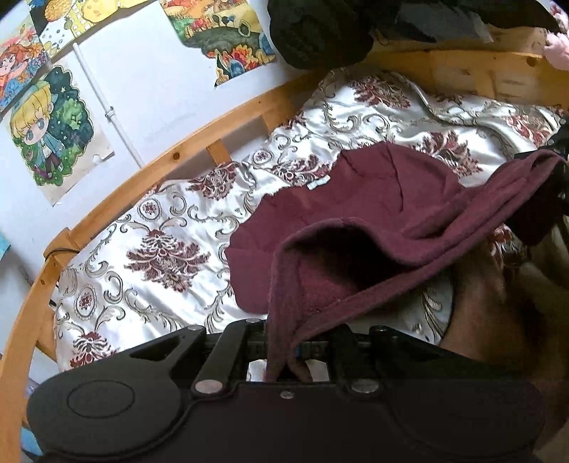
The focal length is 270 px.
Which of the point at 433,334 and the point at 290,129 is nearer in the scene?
the point at 433,334

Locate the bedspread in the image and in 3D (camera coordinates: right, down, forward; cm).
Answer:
(160, 221), at (-30.3, -5.8, 58.0)

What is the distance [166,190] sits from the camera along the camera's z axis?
0.638 metres

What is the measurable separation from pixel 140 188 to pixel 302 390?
0.719m

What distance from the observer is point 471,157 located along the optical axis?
39.7 cm

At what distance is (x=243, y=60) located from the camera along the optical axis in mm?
679

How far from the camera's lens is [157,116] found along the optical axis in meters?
0.629

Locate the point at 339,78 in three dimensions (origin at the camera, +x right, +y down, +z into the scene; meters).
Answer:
(0.147, -0.478, 0.646)

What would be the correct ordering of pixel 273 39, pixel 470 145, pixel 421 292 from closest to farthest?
pixel 421 292
pixel 470 145
pixel 273 39

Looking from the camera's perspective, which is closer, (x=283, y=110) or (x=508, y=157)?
(x=508, y=157)

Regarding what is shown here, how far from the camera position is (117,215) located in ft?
2.013

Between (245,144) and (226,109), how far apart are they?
0.433 ft

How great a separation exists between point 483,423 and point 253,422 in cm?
5.2

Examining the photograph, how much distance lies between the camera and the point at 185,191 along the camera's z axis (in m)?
0.648

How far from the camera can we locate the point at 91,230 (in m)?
0.586

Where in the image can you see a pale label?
[318,183]

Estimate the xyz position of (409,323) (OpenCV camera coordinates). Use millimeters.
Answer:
(131, 84, 257)

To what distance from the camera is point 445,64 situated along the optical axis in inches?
18.92

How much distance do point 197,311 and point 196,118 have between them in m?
0.572
